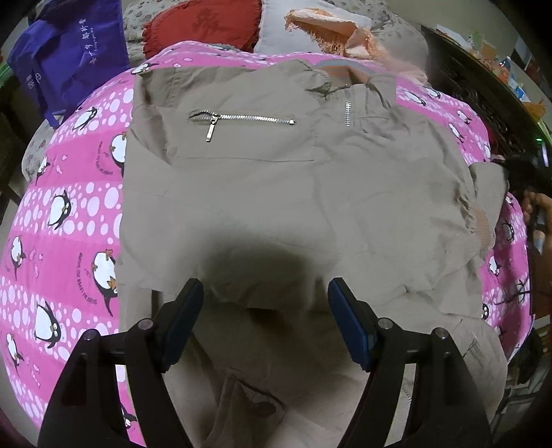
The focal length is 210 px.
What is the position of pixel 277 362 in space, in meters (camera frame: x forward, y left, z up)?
(0.127, -0.009, -0.096)

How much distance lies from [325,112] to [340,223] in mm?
118

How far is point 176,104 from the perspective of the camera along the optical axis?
0.177 metres

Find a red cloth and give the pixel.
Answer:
(204,28)

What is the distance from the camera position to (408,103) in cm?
26.2

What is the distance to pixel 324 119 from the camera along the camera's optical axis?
193 mm

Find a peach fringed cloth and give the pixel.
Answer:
[331, 31]

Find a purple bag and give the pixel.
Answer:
(69, 48)

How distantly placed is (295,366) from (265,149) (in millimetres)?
175

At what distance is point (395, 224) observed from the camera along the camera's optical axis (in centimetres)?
17.9

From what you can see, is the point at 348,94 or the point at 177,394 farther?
the point at 348,94

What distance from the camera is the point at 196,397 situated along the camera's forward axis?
0.373ft

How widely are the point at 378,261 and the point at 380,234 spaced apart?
28mm

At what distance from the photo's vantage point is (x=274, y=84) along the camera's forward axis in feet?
0.627

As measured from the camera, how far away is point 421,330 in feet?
0.463

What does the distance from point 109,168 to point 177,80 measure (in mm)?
122

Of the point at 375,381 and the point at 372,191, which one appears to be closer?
the point at 375,381

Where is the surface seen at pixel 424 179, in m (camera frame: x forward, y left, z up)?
(0.200, -0.193, 0.056)

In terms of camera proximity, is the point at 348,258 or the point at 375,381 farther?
the point at 348,258

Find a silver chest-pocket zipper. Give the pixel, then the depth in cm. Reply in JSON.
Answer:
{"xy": [242, 118], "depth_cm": 18.0}

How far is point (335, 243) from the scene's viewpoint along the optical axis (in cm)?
16.5

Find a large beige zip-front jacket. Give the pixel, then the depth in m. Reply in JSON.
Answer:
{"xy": [276, 193], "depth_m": 0.173}
